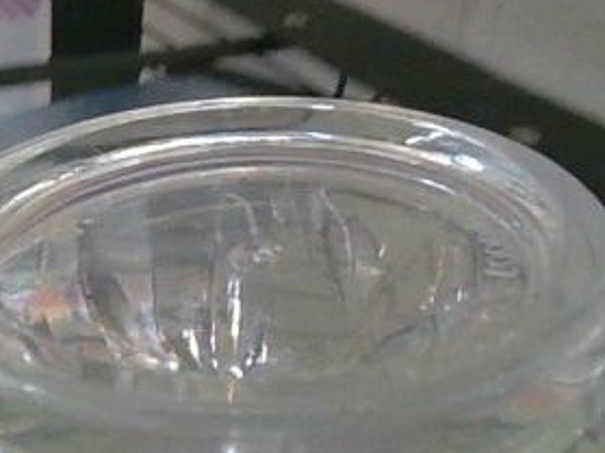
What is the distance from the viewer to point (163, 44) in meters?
0.44

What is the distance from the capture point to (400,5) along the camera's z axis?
317mm

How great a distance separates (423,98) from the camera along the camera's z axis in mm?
238

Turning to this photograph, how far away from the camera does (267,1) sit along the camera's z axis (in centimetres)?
29.5

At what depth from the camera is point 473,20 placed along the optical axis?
0.29 m

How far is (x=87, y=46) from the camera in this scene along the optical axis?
41.1 cm

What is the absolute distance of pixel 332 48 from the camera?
261 mm

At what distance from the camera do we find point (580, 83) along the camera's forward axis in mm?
269

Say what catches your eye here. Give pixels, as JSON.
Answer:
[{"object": "glass", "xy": [261, 378]}]
